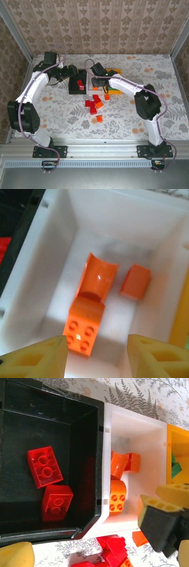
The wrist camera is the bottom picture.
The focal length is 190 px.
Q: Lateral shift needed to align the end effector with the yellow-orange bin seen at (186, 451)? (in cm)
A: right 16.9 centimetres
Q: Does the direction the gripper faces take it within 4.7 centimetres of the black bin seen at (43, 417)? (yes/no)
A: no
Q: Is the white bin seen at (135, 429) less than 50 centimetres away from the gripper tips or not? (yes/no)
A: yes
